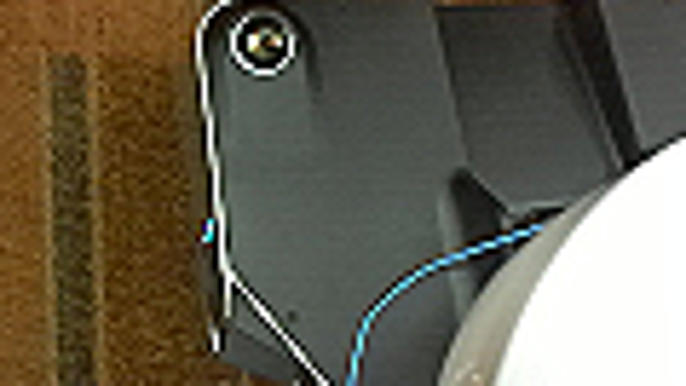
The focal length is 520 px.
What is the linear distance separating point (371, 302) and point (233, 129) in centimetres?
18.3

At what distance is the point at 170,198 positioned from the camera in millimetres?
694

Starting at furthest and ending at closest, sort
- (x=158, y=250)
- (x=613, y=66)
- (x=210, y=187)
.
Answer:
(x=158, y=250)
(x=613, y=66)
(x=210, y=187)

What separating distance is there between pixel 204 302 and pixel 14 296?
0.23m

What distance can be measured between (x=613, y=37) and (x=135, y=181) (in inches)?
23.15

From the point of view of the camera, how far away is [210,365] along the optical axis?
68.4cm

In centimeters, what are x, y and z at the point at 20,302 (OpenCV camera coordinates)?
(-40.2, 13.7, 64.2)

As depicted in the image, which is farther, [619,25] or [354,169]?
[619,25]

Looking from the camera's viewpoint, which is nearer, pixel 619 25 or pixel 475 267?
pixel 475 267

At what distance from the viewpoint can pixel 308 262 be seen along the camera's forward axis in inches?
16.60

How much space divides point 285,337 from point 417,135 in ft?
0.69

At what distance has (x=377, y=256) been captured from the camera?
1.420 feet

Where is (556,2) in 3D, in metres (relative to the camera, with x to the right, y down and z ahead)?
(0.236, -0.210, 0.591)

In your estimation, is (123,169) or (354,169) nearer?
(354,169)

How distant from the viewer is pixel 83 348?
2.140 feet

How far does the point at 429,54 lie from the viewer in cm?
49.1

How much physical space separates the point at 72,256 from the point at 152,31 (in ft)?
1.03

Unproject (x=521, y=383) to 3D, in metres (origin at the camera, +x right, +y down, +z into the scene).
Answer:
(0.054, 0.057, 0.155)

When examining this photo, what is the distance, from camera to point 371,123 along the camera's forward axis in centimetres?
46.3

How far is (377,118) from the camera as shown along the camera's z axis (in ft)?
1.52

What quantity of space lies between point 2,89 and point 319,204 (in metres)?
0.49

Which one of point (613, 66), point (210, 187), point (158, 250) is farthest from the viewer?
point (158, 250)

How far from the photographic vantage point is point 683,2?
1.924 feet
